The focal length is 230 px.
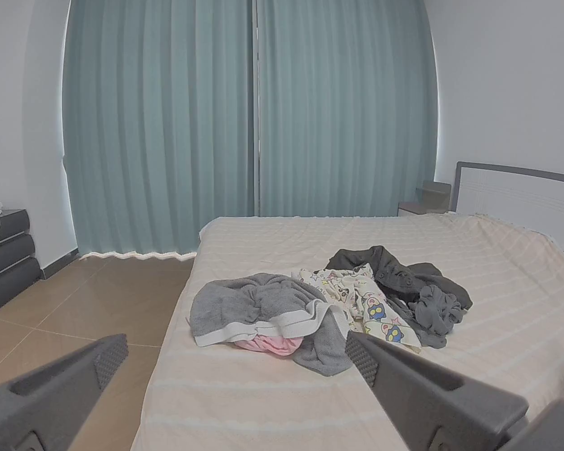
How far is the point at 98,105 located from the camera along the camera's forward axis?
133.5 centimetres

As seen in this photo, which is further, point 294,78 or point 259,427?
point 294,78

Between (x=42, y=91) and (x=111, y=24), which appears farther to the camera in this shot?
(x=111, y=24)

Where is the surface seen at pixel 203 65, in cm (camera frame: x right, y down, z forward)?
(-54.2, -120.2, 144.7)

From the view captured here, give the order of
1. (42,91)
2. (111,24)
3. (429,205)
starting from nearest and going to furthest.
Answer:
(42,91), (111,24), (429,205)

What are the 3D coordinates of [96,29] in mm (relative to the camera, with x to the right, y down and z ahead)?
(-1422, -1633, 1128)

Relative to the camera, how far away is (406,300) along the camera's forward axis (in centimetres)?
54.2

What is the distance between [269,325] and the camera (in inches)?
16.93

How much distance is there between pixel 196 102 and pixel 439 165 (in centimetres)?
220.7

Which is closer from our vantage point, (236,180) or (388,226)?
(388,226)

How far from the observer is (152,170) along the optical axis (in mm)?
1597

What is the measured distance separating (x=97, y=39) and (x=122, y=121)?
30.99 inches

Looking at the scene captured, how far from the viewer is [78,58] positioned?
45.72 inches

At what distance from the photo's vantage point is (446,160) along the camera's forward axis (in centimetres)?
191.3

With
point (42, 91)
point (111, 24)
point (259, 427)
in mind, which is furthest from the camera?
point (111, 24)

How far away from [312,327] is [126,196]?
182.2cm

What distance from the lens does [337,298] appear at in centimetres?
55.4

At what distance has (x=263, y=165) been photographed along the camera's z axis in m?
1.748

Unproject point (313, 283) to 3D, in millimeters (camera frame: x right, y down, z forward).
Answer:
(76, 138, 556)

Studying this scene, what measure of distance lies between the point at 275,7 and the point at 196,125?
1.161 m

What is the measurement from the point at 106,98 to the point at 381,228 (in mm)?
2175

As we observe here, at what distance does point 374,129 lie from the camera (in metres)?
1.851

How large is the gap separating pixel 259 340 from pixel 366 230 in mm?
1052
